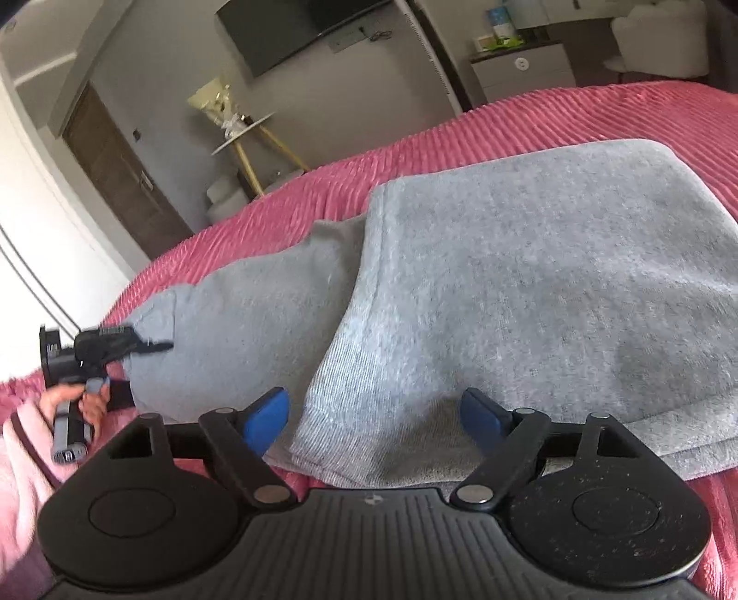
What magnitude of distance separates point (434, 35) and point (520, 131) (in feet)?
4.18

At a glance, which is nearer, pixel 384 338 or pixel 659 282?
pixel 659 282

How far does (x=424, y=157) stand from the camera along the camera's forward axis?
1.490ft

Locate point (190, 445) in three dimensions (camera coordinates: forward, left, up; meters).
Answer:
(0.078, 0.050, -0.037)

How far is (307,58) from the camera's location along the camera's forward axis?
1.53 metres

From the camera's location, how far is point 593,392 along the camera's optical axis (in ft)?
0.40

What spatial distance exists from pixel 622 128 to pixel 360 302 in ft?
1.26

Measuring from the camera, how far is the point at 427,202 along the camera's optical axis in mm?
229

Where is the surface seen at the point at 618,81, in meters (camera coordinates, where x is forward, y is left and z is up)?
(0.953, -1.038, 0.977)

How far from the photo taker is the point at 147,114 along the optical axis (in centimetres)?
173.5

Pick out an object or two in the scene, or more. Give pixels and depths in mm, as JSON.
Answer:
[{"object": "brown door", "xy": [119, 170], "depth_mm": 1950}, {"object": "wall TV", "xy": [295, 32], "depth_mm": 1367}, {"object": "small round side table", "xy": [241, 152], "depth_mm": 1664}, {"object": "pink ribbed bedspread", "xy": [415, 153], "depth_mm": 484}]

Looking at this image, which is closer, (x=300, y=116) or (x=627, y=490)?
(x=627, y=490)

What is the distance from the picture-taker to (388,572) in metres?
0.04

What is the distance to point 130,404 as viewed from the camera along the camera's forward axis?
333mm

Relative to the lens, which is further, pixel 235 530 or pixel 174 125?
pixel 174 125

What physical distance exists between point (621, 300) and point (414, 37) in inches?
72.90

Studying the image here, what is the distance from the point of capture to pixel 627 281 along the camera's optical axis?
131 millimetres

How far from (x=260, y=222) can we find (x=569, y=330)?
1.839ft
